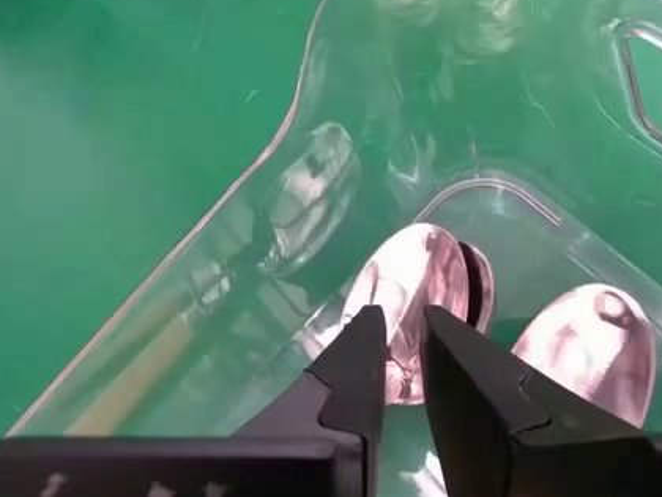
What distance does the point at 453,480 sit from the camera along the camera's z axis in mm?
84

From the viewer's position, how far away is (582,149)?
6.93 inches

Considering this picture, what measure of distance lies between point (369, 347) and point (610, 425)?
0.121ft

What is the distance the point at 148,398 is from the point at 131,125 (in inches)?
4.96

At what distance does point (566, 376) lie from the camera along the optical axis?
0.120 meters

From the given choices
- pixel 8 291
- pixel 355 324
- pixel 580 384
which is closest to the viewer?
pixel 355 324

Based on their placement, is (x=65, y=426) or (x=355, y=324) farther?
(x=65, y=426)

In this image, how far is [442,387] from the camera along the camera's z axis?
0.288ft

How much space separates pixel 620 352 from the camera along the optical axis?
120 millimetres

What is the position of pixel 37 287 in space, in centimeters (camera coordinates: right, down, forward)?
(-13.7, 1.8, 24.7)

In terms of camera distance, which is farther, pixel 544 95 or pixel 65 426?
pixel 65 426

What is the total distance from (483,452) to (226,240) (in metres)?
0.164

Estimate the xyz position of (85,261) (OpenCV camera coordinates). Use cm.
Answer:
(-11.1, 0.6, 24.1)

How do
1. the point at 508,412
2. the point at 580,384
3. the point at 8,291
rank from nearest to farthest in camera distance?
the point at 508,412 < the point at 580,384 < the point at 8,291

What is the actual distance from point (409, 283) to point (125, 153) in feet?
0.551

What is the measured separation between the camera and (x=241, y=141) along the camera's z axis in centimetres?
22.5

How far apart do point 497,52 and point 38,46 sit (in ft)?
0.792

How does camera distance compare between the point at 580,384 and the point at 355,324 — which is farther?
the point at 580,384

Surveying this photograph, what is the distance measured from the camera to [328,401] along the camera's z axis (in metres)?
0.066

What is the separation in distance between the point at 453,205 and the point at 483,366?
11.9 cm

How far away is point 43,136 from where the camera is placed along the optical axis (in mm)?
267

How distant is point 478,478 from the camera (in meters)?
0.072

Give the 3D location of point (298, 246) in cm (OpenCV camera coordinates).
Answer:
(-1.2, -0.1, 20.5)
